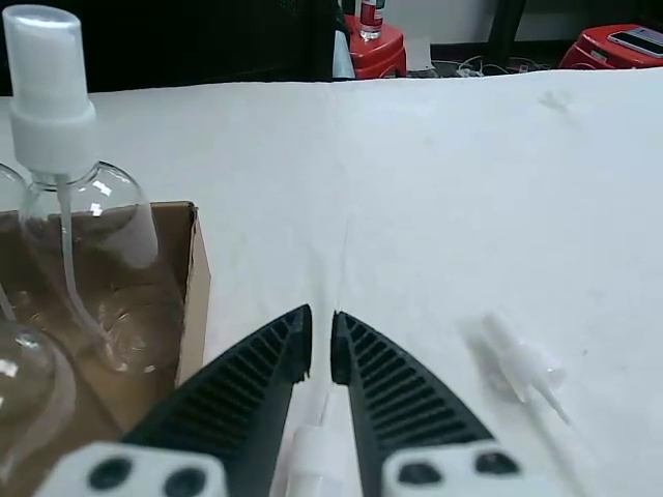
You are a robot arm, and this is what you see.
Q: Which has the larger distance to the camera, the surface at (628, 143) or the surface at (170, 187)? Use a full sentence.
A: Comparing how far the surface at (628, 143) and the surface at (170, 187) are from the camera, the farther is the surface at (628, 143).
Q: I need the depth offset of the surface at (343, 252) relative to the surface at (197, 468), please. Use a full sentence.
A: The depth gap between the surface at (197, 468) and the farther surface at (343, 252) is 22.1 centimeters.
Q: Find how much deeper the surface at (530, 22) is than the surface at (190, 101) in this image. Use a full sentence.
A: The range offset of the surface at (530, 22) beyond the surface at (190, 101) is 182.1 centimeters.
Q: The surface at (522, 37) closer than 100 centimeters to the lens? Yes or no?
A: No.
